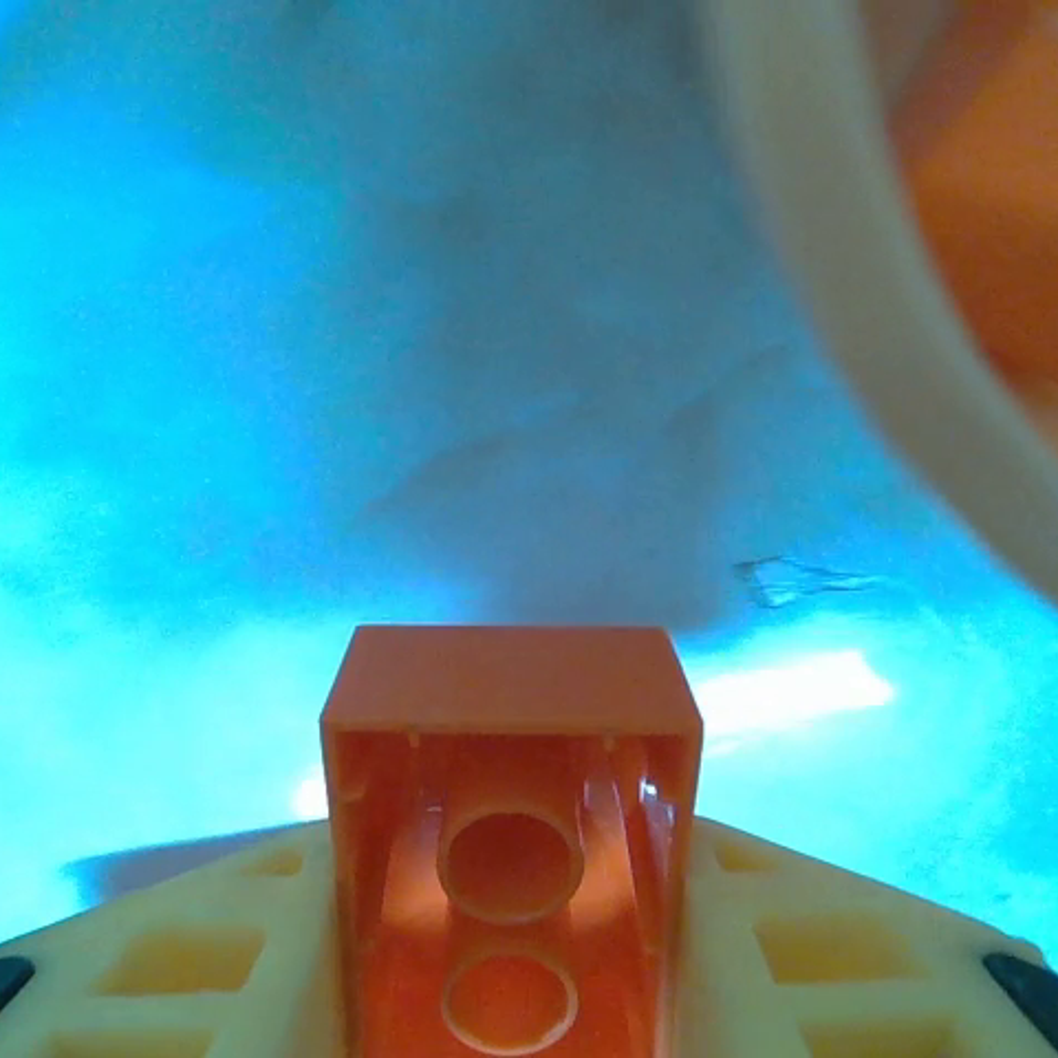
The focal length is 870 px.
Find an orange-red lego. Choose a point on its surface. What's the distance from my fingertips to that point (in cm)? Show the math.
Where the fingertips would meet: at (502, 866), depth ≈ 9.3 cm
Orange-red lego: at (512, 765), depth ≈ 7.6 cm
Ahead = object depth − fingertip depth = 7.6 − 9.3 = -1.7 cm
Right of the fingertips ≈ 0.1 cm
Down from the fingertips ≈ -1.5 cm
Distance = √(ahead² + right² + down²) = √((-1.7)² + 0.1² + (-1.5)²) = 2.3 cm
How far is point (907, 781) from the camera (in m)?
0.123
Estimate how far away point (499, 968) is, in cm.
7.7
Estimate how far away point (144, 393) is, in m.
0.117
